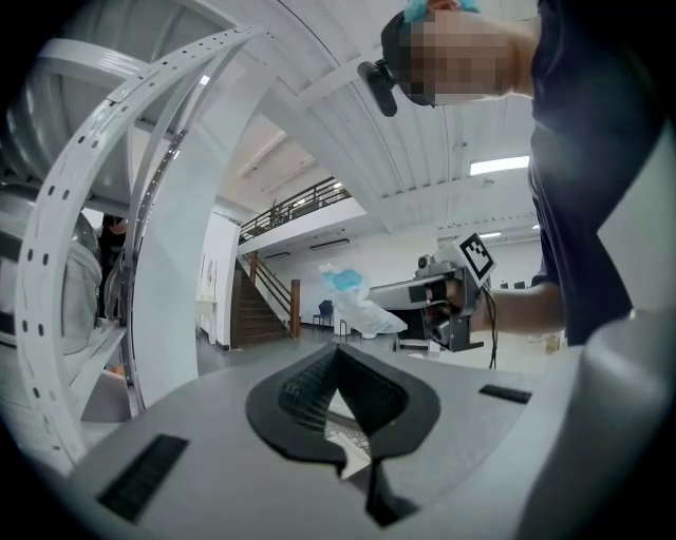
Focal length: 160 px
If you measured straight from the spot at pixel column 293, row 291 to the spot at pixel column 313, row 195 with a ruler, what would you get? approx. 250 centimeters
Checking: how far is the spot at pixel column 189, row 277 from the spot at pixel column 248, row 329? approx. 282 centimeters
need distance the spot at pixel column 212, row 338 to the spot at pixel column 202, row 310 approx. 52 centimeters
